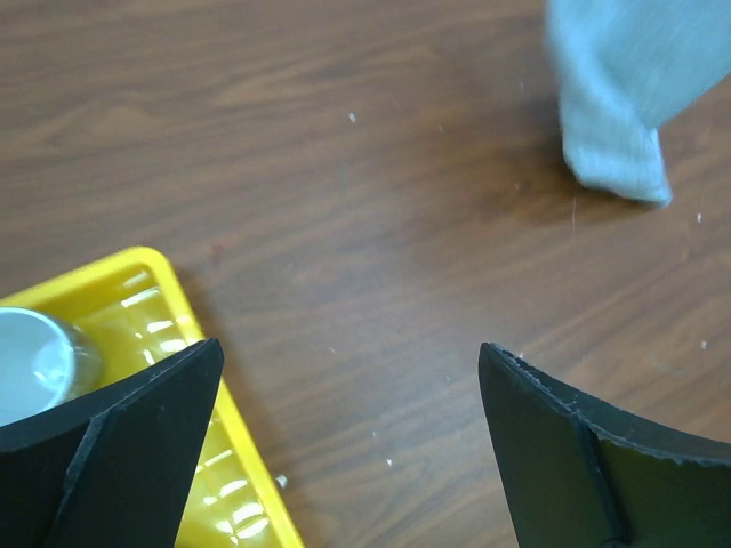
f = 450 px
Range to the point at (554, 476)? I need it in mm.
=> 89
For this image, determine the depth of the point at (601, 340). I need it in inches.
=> 17.0
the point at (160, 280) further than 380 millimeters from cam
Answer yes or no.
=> no
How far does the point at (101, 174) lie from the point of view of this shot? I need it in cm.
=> 36.0
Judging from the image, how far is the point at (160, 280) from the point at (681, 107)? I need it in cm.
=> 40.6
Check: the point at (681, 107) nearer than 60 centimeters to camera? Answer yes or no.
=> yes
